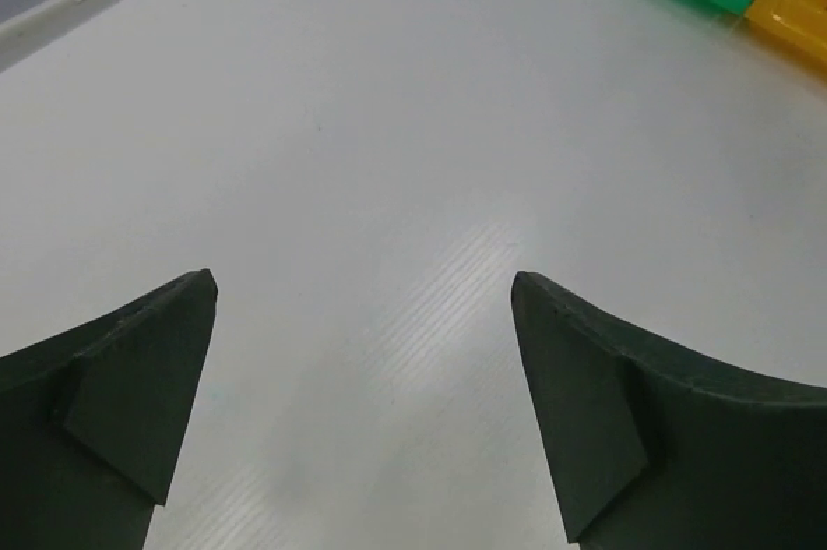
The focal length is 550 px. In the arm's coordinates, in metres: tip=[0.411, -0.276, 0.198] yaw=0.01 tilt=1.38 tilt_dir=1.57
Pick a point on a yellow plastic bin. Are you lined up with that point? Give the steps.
Yellow plastic bin: pixel (788, 11)
Spot straight below the gripper: (357, 402)
Gap right in the image ≈ 0.324 m
Gap up in the image ≈ 0.279 m
Image right, in the arm's axes = (cos(yaw), sin(yaw)) = (cos(0.01), sin(0.01)) = (1.000, 0.010)
Image up, in the arm's axes = (-sin(yaw), cos(yaw)) = (-0.010, 1.000)
Move = gap right × image right + gap up × image up = 0.324 × (1.000, 0.010) + 0.279 × (-0.010, 1.000) = (0.321, 0.282) m
Target = tip + move = (0.411, -0.276) + (0.321, 0.282) = (0.732, 0.006) m
Length of the move = √(0.321² + 0.282²) = 0.427 m
Lined up (within 0.02 m)? 0.427 ≥ 0.02, so no
